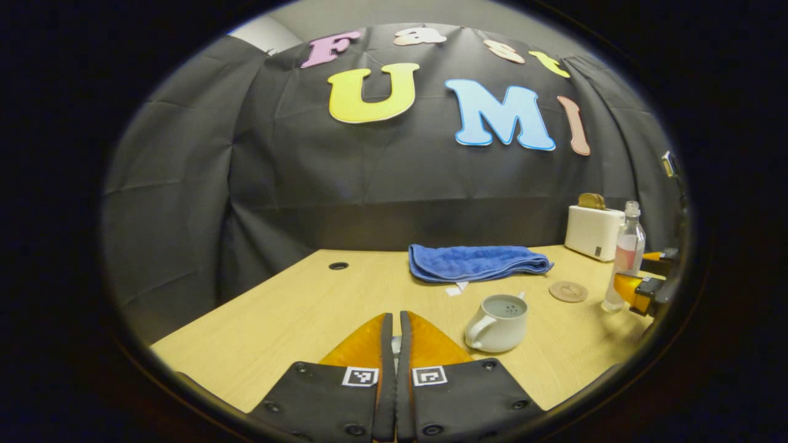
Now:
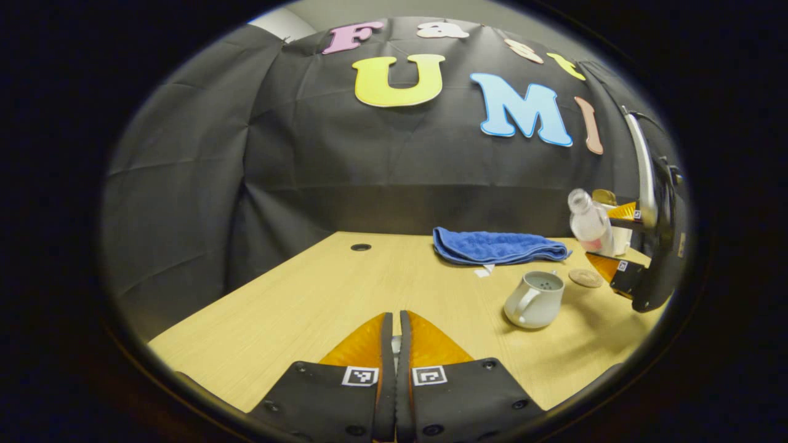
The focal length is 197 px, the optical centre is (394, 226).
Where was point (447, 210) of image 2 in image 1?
[426, 224]
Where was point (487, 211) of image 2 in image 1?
[465, 224]
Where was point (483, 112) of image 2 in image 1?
[458, 121]
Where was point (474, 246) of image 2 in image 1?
[449, 263]
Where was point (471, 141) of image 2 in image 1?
[446, 152]
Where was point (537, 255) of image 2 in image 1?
[515, 269]
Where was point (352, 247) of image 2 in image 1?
[330, 266]
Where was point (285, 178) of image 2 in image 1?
[268, 198]
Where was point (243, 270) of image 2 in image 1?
[233, 286]
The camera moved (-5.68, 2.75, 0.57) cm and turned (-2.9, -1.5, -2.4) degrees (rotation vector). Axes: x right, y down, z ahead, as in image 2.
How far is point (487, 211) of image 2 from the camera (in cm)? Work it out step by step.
Match in image 1: (465, 224)
Lens distortion: too large to triangulate
Depth ≈ 58.7 cm
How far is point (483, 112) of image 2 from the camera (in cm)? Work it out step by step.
Match in image 1: (458, 121)
Lens distortion: too large to triangulate
Depth ≈ 50.3 cm
